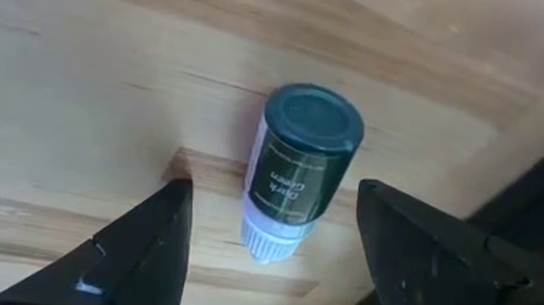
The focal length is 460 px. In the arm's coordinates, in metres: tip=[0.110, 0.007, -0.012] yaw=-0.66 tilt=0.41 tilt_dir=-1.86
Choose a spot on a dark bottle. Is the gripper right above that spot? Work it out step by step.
Dark bottle: pixel (295, 169)
Going straight down, the gripper lands at: (285, 205)
Error right in the image ≈ -0.003 m
Error up in the image ≈ 0.027 m
Image right, in the arm's axes = (cos(yaw), sin(yaw)) = (cos(-0.66), sin(-0.66)) = (0.790, -0.613)
Image up, in the arm's axes = (-sin(yaw), cos(yaw)) = (0.613, 0.790)
Move = error right * image right + error up * image up = -0.003 * (0.790, -0.613) + 0.027 * (0.613, 0.790) = (0.014, 0.023) m
New position = tip + move = (0.110, 0.007) + (0.014, 0.023) = (0.124, 0.030) m
Length of the move = sqrt(0.014^2 + 0.023^2) = 0.027 m
Lined up (within 0.02 m)? 0.027 >= 0.02, so no
